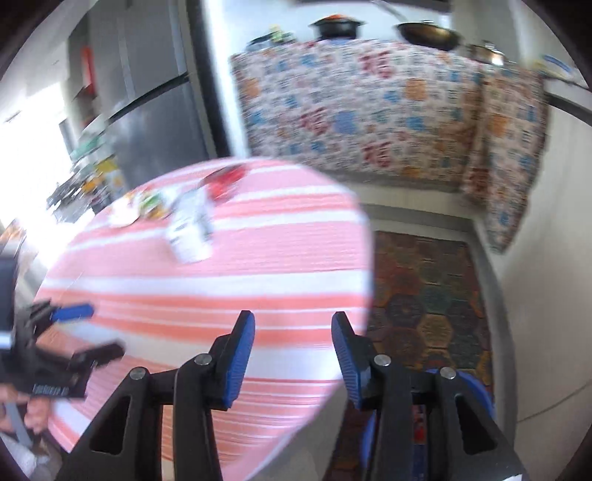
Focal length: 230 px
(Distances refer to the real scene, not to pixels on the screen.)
the spot at (239, 149) distance from the spot at (306, 400): 0.952 m
depth of the spot at (306, 400): 0.141 m
the spot at (293, 189) range from camera: 0.363 m
camera-to-spot at (356, 274) distance: 0.220 m
the spot at (167, 261) camera distance: 0.264 m
further back: the spot at (462, 367) or the spot at (239, 149): the spot at (239, 149)
measured distance the spot at (293, 189) to the spot at (366, 112): 0.558 m
depth at the spot at (366, 112): 0.658 m
